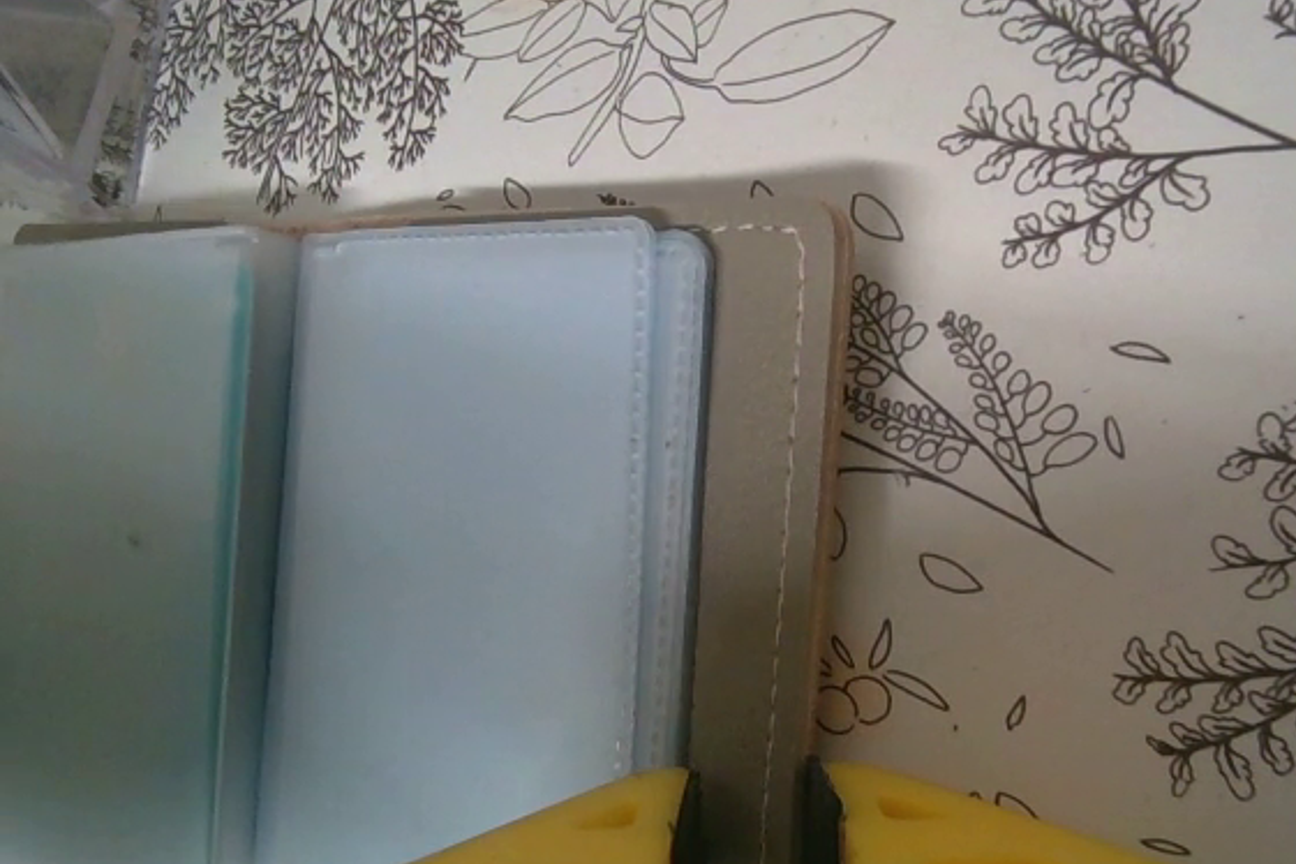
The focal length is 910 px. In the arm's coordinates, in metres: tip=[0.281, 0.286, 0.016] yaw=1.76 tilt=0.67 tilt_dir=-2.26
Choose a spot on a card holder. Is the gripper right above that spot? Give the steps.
Card holder: at (775, 488)
Spot straight below the gripper: (757, 807)
Error right in the image ≈ 0.005 m
Error up in the image ≈ 0.033 m
Image right, in the arm's axes = (cos(yaw), sin(yaw)) = (cos(1.76), sin(1.76)) = (-0.188, 0.982)
Image up, in the arm's axes = (-sin(yaw), cos(yaw)) = (-0.982, -0.188)
Move = error right * image right + error up * image up = 0.005 * (-0.188, 0.982) + 0.033 * (-0.982, -0.188) = (-0.033, -0.001) m
Goal = tip + move = (0.281, 0.286) + (-0.033, -0.001) = (0.248, 0.285) m
Distance to move = sqrt((-0.033)^2 + (-0.001)^2) = 0.033 m
Lined up (within 0.02 m)? 0.033 >= 0.02, so no
